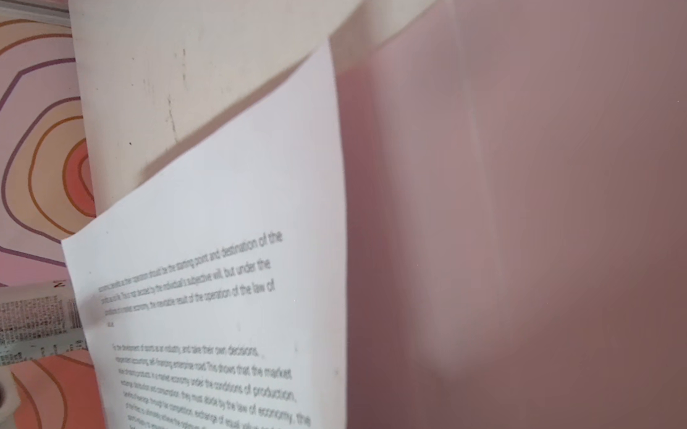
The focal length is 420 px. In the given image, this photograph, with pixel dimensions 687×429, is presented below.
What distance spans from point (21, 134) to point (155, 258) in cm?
42.1

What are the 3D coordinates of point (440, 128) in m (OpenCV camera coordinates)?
(0.015, -0.012, 0.069)

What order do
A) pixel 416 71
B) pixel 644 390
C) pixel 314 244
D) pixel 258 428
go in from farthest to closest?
pixel 258 428 > pixel 314 244 > pixel 416 71 > pixel 644 390

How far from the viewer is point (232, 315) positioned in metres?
0.12

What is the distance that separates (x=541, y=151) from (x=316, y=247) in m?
0.05

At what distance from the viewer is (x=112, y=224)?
20.5 centimetres

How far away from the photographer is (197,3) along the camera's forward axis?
0.505 ft

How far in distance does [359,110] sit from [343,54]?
0.01 m

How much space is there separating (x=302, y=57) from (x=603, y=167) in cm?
6.9

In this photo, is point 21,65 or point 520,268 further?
point 21,65

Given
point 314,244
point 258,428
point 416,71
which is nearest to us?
point 416,71

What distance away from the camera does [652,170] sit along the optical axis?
1.88 inches

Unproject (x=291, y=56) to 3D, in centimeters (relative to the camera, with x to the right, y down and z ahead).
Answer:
(-1.3, -3.5, 10.4)

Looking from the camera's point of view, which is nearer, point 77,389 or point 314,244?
point 314,244

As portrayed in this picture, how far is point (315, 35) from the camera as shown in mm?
95

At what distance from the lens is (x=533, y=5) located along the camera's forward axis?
0.187 ft

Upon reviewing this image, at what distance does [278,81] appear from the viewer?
0.359 feet

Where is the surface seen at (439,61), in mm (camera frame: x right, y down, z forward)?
(15, -22, 68)

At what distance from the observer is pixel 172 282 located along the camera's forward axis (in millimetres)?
152

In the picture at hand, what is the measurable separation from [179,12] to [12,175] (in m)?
0.41

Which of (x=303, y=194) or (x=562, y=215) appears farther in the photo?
(x=303, y=194)

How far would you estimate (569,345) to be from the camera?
0.06m

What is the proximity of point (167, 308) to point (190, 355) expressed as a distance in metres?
0.02
